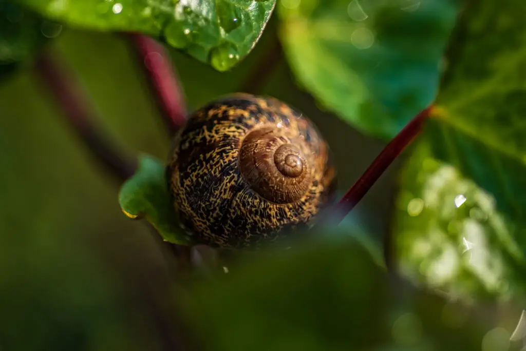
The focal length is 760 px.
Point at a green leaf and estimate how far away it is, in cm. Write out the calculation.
Position in the image: (151, 200)
Edge pixels: (139, 157), (174, 243)
Apparent span = √((174 - 139)² + (243 - 157)²) = 93 px
Physical span ≈ 1.6 cm
Depth = focal length · physical span / apparent span = 760 · 1.6 / 93 = 13.1 cm
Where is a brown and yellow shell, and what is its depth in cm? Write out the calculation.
Position in the image: (248, 172)
Edge pixels: (169, 187), (330, 158)
Apparent span = √((330 - 169)² + (187 - 158)²) = 164 px
Physical span ≈ 2.7 cm
Depth = focal length · physical span / apparent span = 760 · 2.7 / 164 = 12.5 cm
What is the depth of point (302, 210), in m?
0.13
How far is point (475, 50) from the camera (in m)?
0.15
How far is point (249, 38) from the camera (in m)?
0.12
